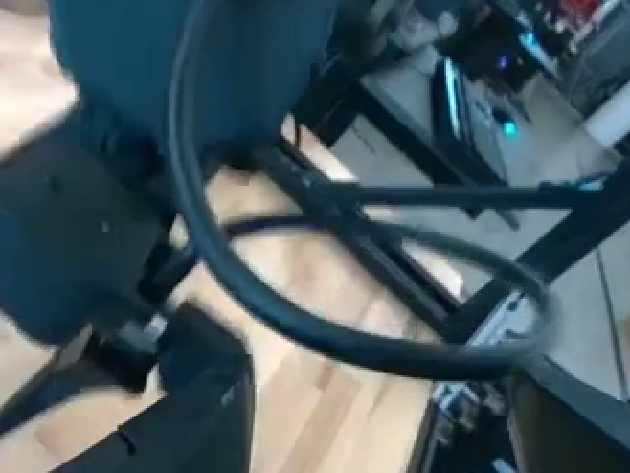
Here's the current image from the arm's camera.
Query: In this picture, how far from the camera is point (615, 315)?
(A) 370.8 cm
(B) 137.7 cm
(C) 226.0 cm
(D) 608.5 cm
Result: A
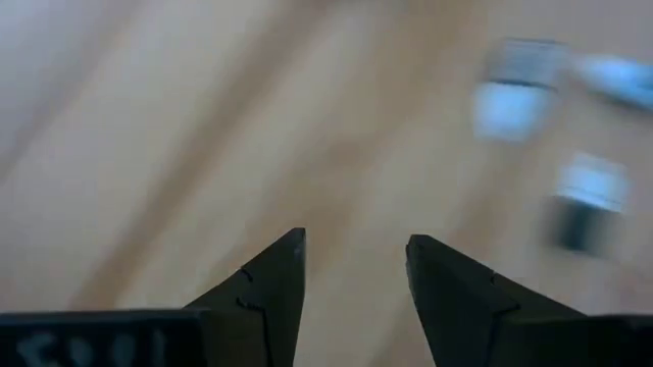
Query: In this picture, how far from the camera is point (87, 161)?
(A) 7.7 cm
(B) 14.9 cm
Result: B
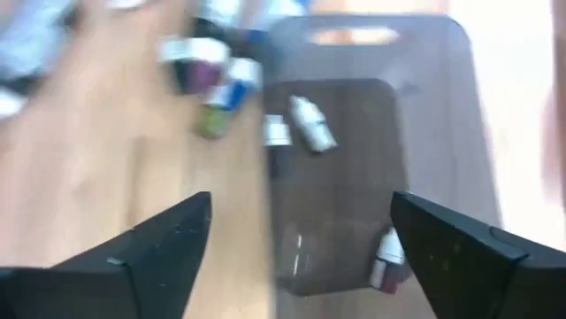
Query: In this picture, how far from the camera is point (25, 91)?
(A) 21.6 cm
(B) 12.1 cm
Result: A
